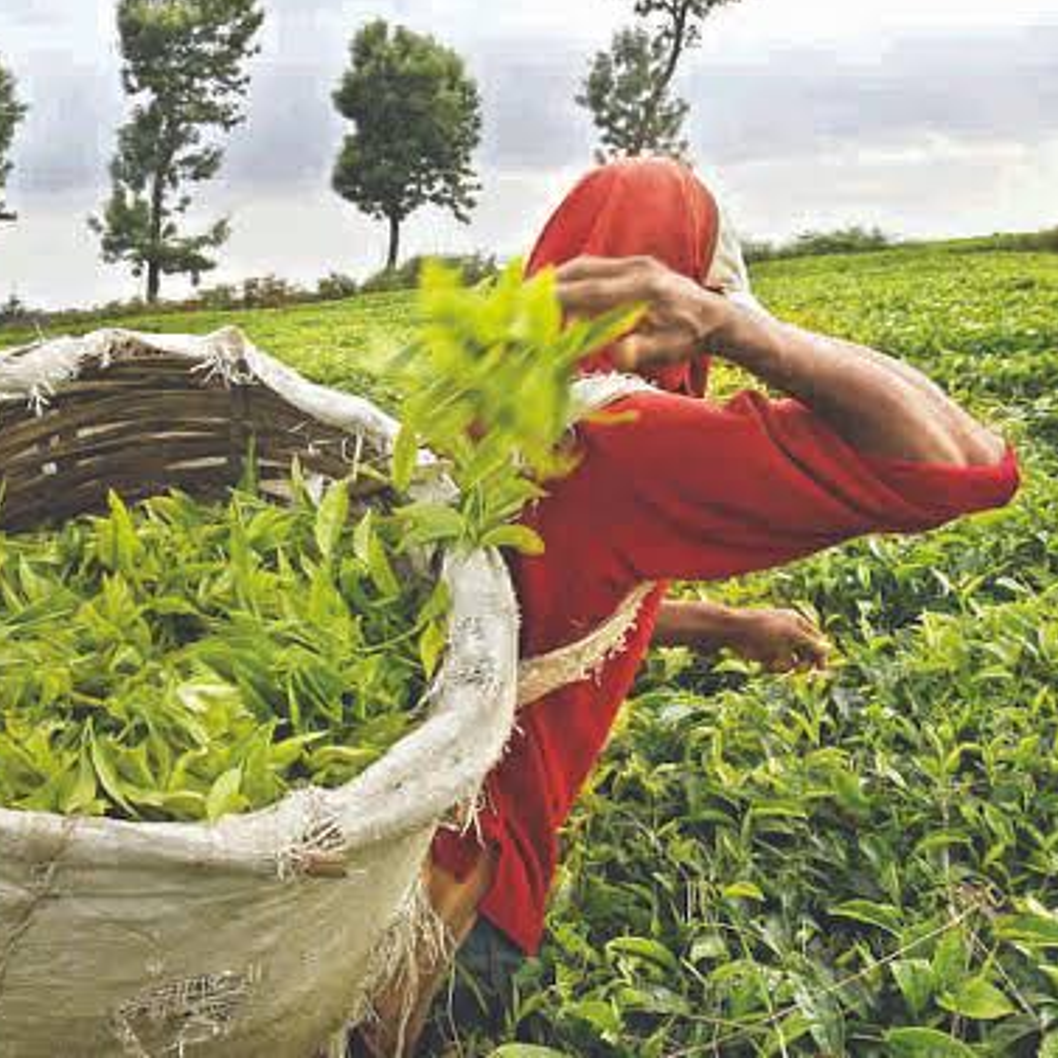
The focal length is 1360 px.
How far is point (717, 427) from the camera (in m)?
0.914
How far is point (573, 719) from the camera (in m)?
1.147
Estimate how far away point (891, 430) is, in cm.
86.7
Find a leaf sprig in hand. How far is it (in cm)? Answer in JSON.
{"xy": [492, 399], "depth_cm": 80.7}
